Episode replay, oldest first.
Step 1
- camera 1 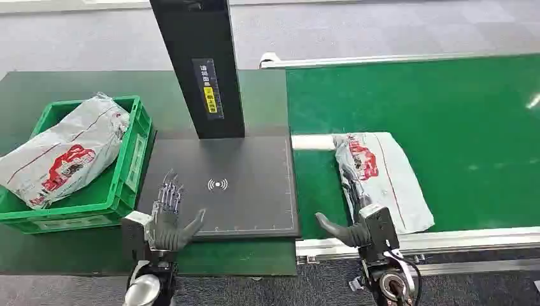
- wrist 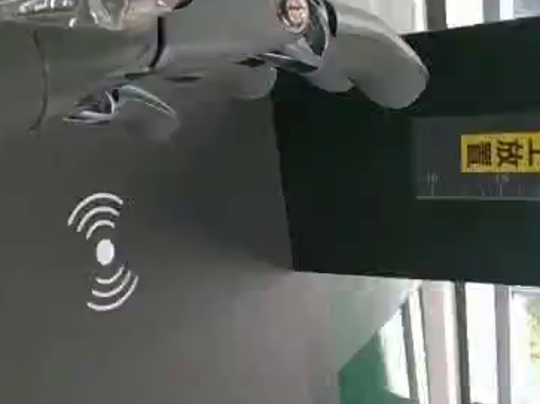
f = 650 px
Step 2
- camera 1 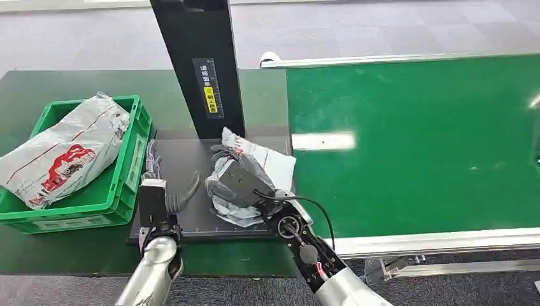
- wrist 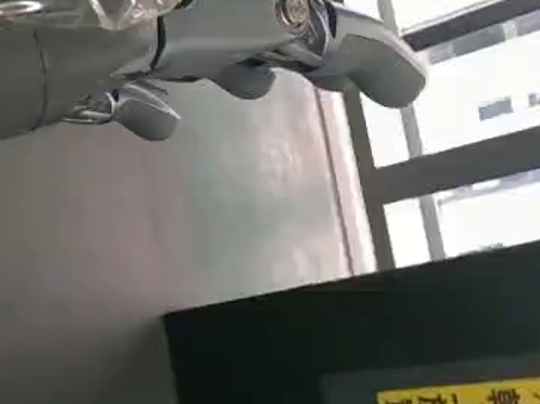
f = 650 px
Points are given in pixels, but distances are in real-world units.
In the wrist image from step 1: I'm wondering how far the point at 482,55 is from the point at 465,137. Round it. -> 4 cm
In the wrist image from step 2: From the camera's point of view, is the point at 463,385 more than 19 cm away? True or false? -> true
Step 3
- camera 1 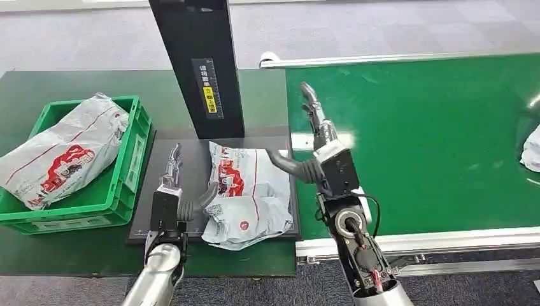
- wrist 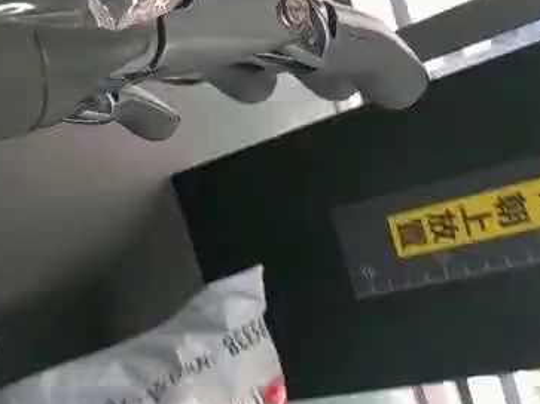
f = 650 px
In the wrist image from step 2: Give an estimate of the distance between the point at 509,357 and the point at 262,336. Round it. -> 12 cm
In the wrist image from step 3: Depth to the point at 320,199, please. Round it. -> 35 cm
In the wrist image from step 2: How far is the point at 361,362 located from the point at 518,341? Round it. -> 7 cm
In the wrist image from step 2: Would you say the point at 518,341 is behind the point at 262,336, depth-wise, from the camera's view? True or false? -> false
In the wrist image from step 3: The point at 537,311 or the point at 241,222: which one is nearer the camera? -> the point at 537,311
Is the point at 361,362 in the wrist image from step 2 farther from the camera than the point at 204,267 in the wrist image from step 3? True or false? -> false
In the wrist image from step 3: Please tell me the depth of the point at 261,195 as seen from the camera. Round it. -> 36 cm
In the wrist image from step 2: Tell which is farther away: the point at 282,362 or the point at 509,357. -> the point at 282,362
